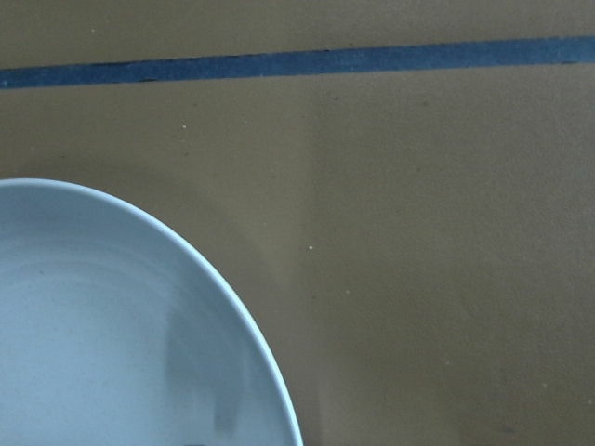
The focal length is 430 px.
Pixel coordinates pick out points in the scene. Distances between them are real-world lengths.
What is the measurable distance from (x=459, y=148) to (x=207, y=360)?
0.125 m

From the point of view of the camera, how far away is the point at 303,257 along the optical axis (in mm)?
169

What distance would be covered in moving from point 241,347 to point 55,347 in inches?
3.31

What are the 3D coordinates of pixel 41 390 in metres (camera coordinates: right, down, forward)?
(-0.108, 0.071, 0.179)

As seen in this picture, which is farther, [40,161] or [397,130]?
[40,161]

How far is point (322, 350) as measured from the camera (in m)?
0.164

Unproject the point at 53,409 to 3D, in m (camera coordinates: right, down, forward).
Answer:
(-0.102, 0.078, 0.178)

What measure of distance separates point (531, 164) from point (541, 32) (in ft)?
0.165

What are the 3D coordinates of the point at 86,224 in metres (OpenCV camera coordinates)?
(-0.084, 0.001, 0.170)

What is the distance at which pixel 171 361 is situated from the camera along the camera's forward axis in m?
0.170

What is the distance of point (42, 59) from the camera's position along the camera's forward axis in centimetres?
19.9

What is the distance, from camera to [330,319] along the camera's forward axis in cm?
16.5

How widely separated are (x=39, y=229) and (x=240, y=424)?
11.1 centimetres

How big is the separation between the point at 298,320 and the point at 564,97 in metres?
0.128

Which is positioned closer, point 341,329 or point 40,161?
point 341,329

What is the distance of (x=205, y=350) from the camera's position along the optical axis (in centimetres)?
16.5

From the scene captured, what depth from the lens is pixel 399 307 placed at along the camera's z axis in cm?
16.0

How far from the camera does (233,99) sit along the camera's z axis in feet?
0.589

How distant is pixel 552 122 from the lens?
0.511ft

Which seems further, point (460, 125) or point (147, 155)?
point (147, 155)

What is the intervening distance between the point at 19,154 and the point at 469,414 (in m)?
0.219
